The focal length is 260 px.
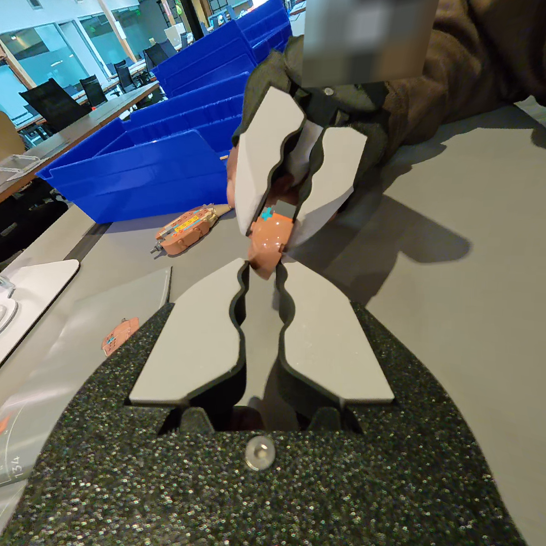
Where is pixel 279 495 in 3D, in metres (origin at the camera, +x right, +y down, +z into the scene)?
(0.001, 0.039, 0.044)

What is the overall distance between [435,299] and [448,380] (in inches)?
2.21

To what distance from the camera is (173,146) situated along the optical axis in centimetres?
28.3

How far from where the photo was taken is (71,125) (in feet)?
7.536

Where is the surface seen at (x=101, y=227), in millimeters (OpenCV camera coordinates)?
(-293, -76, 426)

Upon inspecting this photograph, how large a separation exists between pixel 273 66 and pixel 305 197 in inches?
3.56

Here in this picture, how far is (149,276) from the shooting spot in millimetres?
289

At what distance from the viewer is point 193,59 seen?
1.884 ft

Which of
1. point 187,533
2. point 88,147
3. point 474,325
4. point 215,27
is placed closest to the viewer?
point 187,533

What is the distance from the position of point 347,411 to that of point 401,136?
30.9 cm

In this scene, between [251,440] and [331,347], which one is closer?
[251,440]

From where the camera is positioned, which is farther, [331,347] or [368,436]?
[331,347]

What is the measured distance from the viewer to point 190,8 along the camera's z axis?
1133 mm

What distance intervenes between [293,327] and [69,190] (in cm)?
44.7

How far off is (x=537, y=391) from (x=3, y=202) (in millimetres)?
2222

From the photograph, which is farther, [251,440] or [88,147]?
[88,147]

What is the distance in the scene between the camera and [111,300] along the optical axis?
278 mm

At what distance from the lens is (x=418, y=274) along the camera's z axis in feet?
0.651

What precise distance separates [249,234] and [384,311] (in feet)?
0.378

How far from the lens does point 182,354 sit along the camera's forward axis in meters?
0.073

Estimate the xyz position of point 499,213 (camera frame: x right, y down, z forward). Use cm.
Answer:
(18.3, -4.7, 21.6)

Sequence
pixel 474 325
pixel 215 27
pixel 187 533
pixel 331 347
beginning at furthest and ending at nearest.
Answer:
pixel 215 27 → pixel 474 325 → pixel 331 347 → pixel 187 533

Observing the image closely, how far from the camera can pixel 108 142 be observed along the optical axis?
0.464 meters
